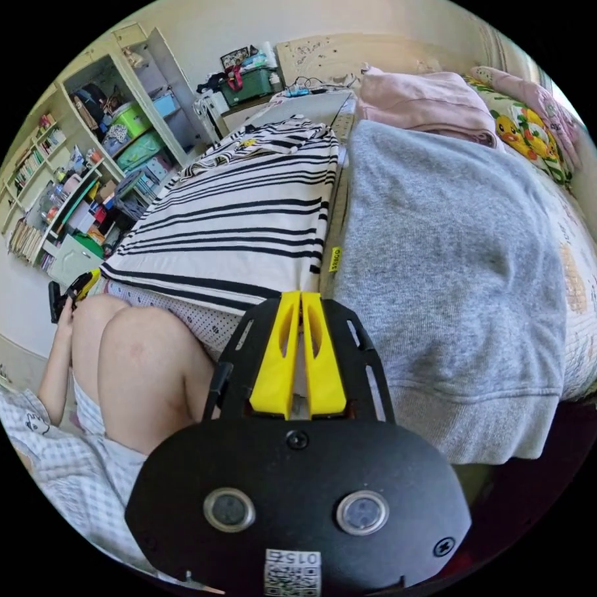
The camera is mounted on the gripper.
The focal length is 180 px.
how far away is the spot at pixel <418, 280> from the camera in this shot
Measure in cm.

~17.1 cm

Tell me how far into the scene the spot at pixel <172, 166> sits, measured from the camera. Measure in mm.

~2096 mm

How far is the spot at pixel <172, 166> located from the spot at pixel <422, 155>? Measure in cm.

~347.6 cm

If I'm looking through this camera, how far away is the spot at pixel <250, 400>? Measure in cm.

~6.1 cm

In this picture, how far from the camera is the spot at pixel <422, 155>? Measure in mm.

~195 mm

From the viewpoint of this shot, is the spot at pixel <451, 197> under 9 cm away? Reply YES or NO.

NO

